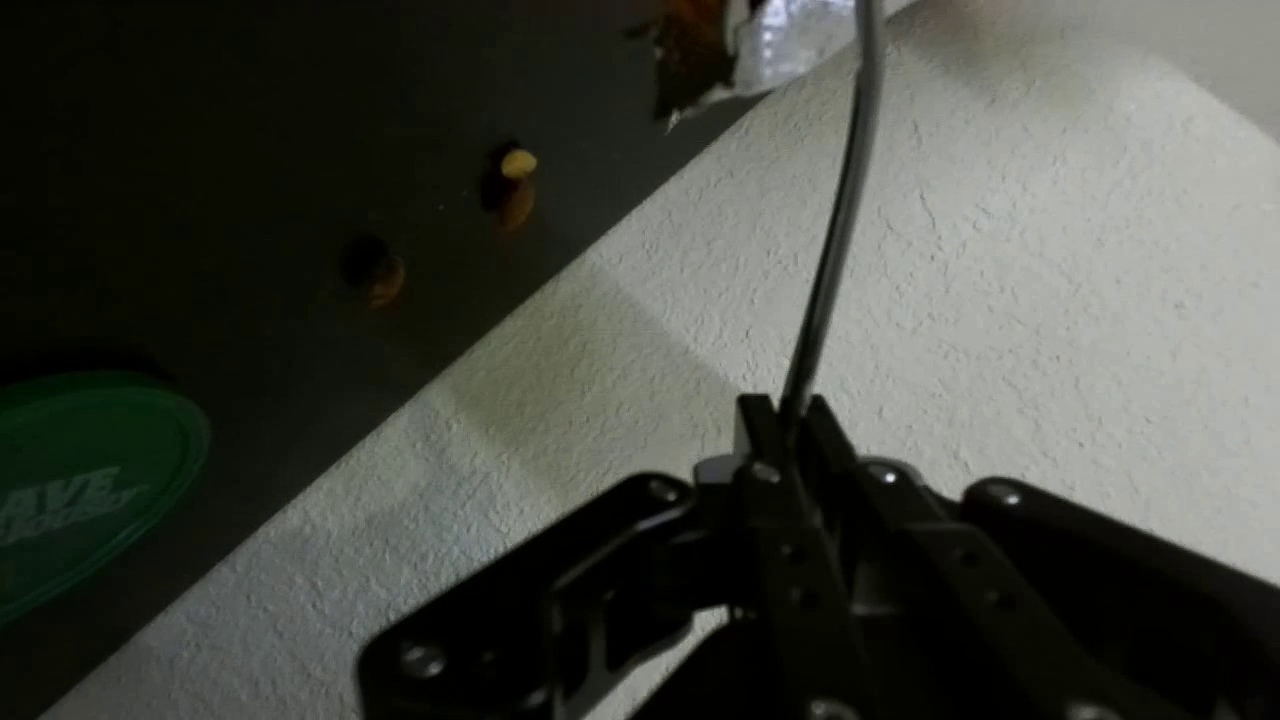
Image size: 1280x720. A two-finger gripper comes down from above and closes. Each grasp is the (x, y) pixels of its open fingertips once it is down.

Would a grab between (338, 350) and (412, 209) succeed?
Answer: No

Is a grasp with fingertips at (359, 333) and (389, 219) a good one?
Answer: No

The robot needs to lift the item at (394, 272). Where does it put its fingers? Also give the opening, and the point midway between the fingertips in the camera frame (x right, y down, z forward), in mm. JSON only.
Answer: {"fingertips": [[305, 287], [427, 275]], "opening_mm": 49, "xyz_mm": [-79, -24, 213]}

